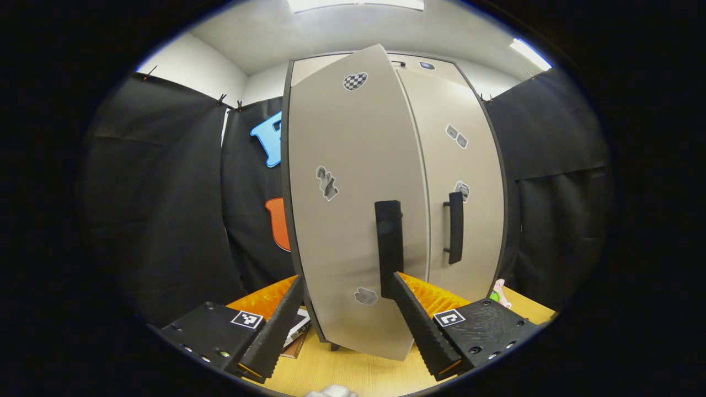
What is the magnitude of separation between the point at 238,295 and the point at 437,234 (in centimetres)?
98.7

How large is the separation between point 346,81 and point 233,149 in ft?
2.718

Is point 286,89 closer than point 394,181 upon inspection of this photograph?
No

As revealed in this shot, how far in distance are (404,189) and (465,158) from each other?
0.145 m

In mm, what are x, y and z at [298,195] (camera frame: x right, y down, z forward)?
(-103, -11, 327)

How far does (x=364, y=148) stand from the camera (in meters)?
0.260

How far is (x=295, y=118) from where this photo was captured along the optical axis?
32.7 cm

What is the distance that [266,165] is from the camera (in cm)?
83.0

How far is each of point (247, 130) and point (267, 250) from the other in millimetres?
758

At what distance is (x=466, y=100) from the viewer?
27.7 centimetres

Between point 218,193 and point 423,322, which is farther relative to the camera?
point 218,193

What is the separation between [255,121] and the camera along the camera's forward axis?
819 mm

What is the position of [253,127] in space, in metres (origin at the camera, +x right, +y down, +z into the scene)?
(-0.565, -0.479, 0.819)

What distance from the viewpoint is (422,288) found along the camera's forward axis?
110 millimetres

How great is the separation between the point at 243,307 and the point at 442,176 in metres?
0.284

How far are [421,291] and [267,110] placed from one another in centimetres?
113.3

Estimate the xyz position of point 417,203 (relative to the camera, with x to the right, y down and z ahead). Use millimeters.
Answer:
(90, 5, 229)

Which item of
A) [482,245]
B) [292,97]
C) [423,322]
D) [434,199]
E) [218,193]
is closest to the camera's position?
[423,322]

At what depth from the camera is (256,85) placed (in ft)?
3.655

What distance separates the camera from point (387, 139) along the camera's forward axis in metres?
0.243

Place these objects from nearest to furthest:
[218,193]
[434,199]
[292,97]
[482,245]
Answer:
[434,199] → [482,245] → [292,97] → [218,193]

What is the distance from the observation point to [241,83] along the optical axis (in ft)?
3.575

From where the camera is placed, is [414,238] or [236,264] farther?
[236,264]
